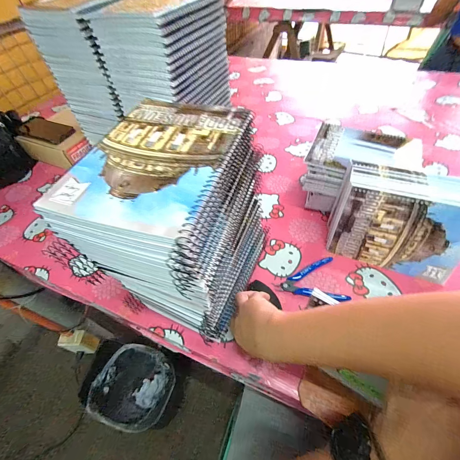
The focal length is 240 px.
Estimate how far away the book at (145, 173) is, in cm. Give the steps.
Endpoints: (40, 198), (253, 208)
Physical size ≈ 22.1 cm
Size in the image = √((253 - 40)² + (208 - 198)²) = 213 px
Distance from the camera = focal length · physical size / size in the image = 240 · 22.1 / 213 = 24.9 cm
